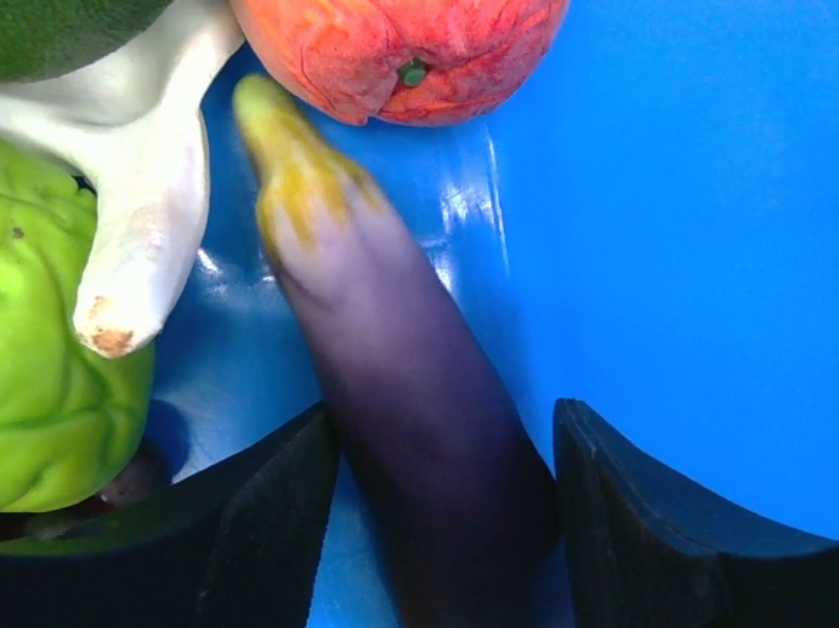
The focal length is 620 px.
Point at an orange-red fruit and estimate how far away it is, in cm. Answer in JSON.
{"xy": [401, 43], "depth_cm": 10.0}
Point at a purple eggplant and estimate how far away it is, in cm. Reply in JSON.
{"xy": [415, 399], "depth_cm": 11.9}
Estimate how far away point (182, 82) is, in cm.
11.3
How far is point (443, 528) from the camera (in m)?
0.12
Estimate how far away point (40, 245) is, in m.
0.09
